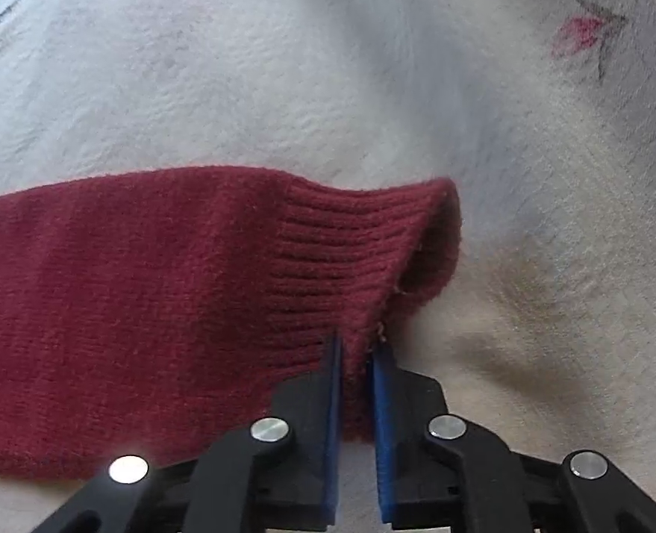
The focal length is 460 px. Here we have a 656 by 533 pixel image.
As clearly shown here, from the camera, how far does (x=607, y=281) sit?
117mm

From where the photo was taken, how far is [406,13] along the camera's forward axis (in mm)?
147

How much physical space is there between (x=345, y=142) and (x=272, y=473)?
120mm

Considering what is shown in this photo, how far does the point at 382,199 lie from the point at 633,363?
94 mm

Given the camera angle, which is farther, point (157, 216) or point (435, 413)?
point (157, 216)

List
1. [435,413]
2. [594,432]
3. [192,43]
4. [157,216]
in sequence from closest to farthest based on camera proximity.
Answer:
[435,413] < [594,432] < [157,216] < [192,43]

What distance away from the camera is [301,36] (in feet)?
0.59

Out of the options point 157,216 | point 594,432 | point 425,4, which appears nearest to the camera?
point 594,432

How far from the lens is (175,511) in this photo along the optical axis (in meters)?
0.07

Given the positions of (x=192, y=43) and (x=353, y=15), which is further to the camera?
(x=192, y=43)

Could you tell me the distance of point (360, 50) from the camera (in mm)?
168

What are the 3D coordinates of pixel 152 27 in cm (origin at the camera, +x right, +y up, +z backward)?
(-9.5, 12.3, -20.5)

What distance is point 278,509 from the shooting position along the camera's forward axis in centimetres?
6.9

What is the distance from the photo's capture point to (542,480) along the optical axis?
0.07 m

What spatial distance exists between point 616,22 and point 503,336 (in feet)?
0.35

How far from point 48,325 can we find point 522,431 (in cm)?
17.7

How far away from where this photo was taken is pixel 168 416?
0.462ft

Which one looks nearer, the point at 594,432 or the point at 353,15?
the point at 594,432

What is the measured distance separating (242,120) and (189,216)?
0.04m

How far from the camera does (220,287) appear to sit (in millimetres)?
148

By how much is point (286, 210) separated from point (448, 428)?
0.314 ft

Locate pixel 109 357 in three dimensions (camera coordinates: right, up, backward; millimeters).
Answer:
(-80, -34, -152)

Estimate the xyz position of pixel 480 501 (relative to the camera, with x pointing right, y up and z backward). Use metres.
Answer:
(0.022, -0.036, -0.061)
